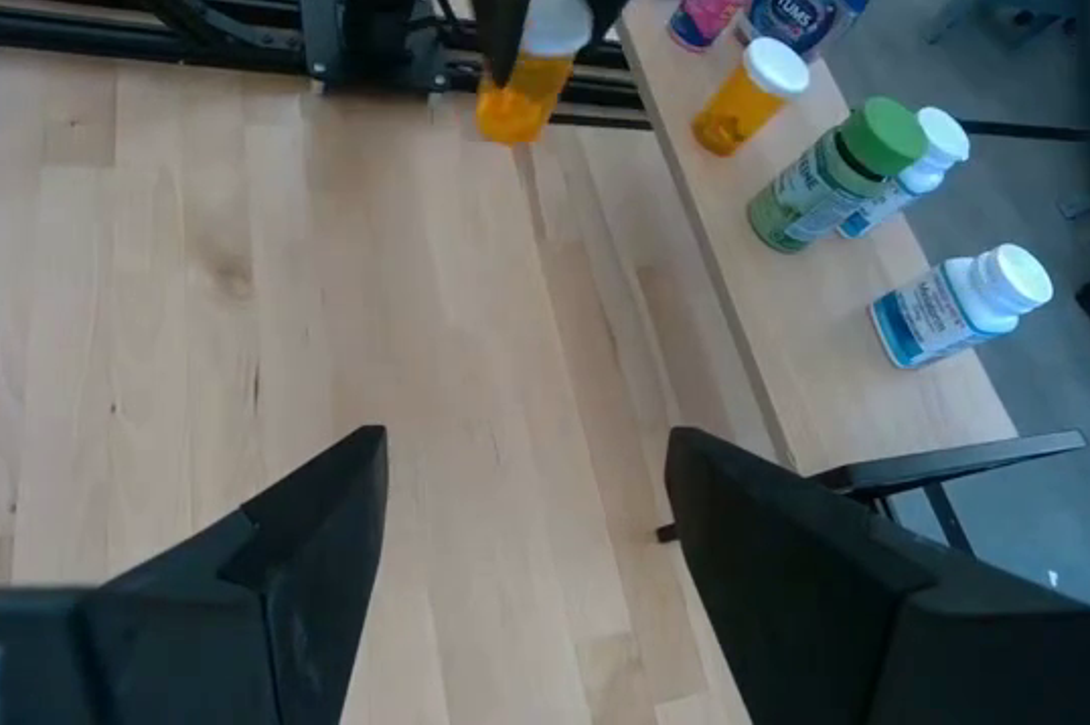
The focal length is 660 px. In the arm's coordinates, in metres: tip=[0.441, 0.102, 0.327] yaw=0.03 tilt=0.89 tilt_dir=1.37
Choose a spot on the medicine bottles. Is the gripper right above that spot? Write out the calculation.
Medicine bottles: at (866, 167)
Spot straight below the gripper: (321, 642)
Error right in the picture ≈ 0.267 m
Error up in the picture ≈ 0.240 m
Picture right, in the arm's axes = (cos(yaw), sin(yaw)) = (cos(0.03), sin(0.03)) = (1.000, 0.030)
Picture up, in the arm's axes = (-sin(yaw), cos(yaw)) = (-0.030, 1.000)
Move = error right × picture right + error up × picture up = 0.267 × (1.000, 0.030) + 0.240 × (-0.030, 1.000) = (0.260, 0.248) m
Goal = tip + move = (0.441, 0.102) + (0.260, 0.248) = (0.701, 0.350) m
Distance to move = √(0.260² + 0.248²) = 0.359 m
Lined up (within 0.02 m)? 0.359 ≥ 0.02, so no
